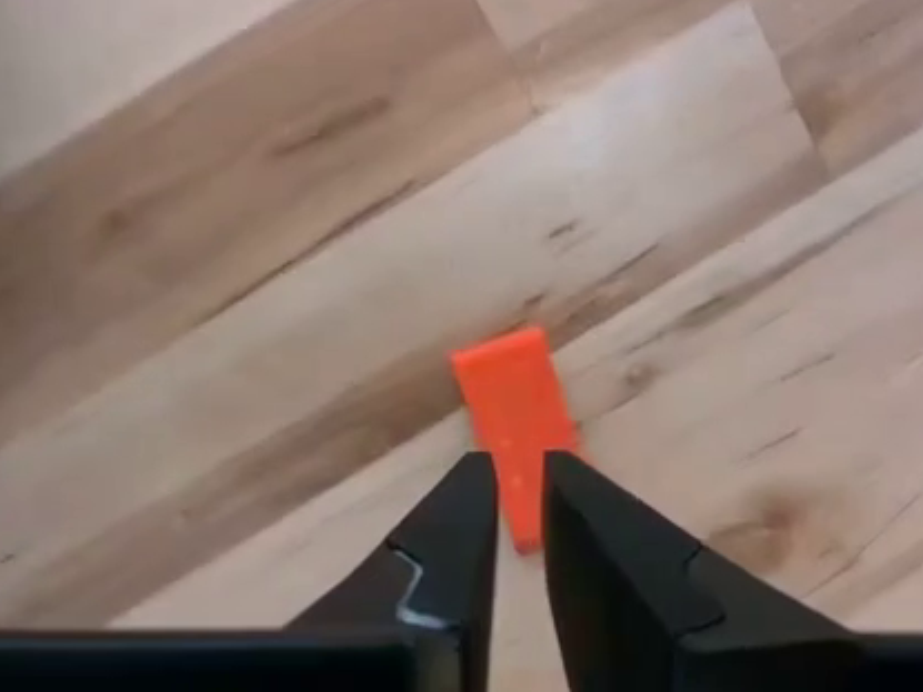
Along the approach direction, how far is the small red-orange block located at (512,412) past the fingertips?
Answer: ~49 mm
